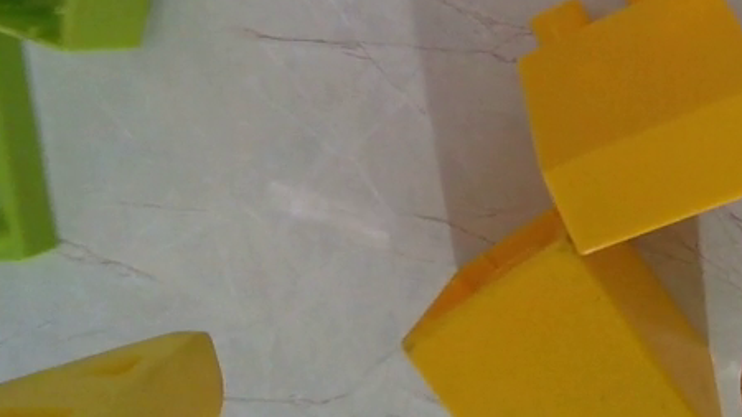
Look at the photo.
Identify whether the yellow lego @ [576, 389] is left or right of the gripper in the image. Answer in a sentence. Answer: The lateral correction needed for the yellow lego @ [576, 389] is to the right.
